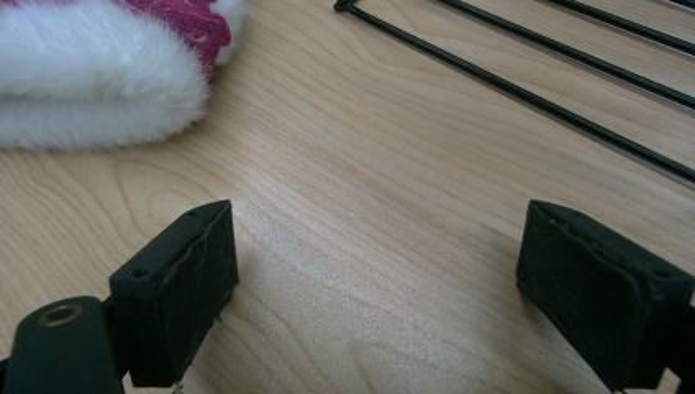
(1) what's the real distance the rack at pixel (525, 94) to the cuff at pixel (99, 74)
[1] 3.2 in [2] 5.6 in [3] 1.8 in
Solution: 2
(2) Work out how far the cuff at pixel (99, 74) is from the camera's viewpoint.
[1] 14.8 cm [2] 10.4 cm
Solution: 2
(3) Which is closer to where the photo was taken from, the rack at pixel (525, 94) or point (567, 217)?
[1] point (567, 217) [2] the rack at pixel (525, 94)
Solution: 1
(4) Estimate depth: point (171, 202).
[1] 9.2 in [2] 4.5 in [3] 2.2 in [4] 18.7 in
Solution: 2
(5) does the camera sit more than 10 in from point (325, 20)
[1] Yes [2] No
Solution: 2
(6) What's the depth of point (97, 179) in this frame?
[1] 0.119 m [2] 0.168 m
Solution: 1
